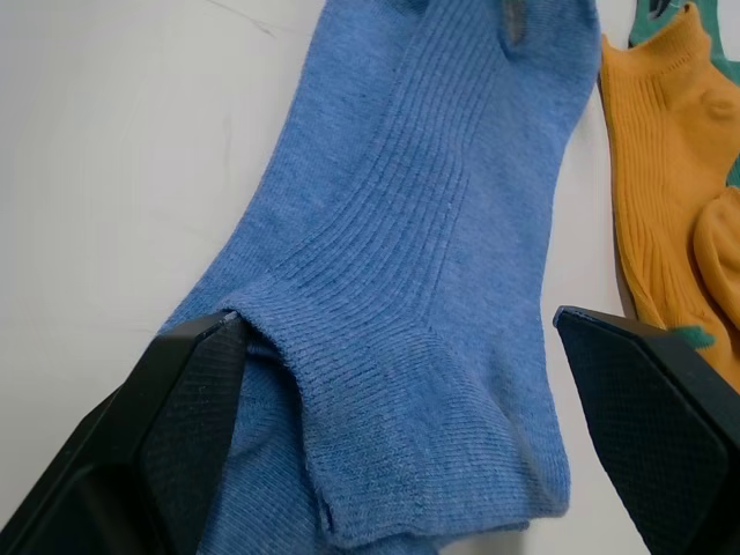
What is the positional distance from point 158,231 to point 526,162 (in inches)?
4.85

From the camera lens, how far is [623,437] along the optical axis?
0.078m

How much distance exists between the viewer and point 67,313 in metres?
0.091

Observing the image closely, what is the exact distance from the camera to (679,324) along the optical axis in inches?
6.60

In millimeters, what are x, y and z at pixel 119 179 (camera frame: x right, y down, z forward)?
(-58, -22, 105)

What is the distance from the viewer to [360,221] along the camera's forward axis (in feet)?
0.389

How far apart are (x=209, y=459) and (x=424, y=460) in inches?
1.83

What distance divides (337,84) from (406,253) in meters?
0.055

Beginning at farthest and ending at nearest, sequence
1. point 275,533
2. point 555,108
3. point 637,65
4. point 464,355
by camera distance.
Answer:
point 637,65, point 555,108, point 464,355, point 275,533

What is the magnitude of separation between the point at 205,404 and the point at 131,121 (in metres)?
0.076

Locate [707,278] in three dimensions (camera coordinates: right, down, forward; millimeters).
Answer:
(143, 1, 188)

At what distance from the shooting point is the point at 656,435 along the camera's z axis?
6.9cm

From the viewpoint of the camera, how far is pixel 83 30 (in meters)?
0.113

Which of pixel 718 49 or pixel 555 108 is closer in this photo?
pixel 555 108

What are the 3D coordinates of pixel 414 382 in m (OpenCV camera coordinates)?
(0.011, 0.026, 0.109)

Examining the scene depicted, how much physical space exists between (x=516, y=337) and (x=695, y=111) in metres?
0.187

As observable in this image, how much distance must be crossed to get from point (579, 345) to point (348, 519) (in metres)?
0.059

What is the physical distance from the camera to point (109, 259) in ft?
0.322

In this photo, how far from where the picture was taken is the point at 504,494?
100 mm

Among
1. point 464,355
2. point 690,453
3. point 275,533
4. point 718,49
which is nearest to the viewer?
point 690,453

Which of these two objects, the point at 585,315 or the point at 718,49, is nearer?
the point at 585,315

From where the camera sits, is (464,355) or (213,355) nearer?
(213,355)

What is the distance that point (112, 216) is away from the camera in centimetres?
10.1
